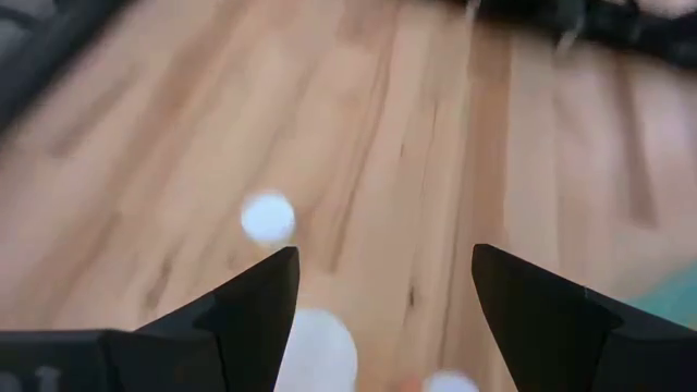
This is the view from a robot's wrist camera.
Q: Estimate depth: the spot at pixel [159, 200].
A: Roughly 0.241 metres from the viewpoint.
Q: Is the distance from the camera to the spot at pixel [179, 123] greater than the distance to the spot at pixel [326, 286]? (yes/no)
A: Yes
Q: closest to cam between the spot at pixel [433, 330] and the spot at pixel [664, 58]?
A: The spot at pixel [433, 330] sits closer.
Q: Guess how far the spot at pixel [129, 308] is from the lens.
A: I'd estimate 0.208 metres.
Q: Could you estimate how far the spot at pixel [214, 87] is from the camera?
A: The camera is 0.293 metres from the spot at pixel [214, 87].
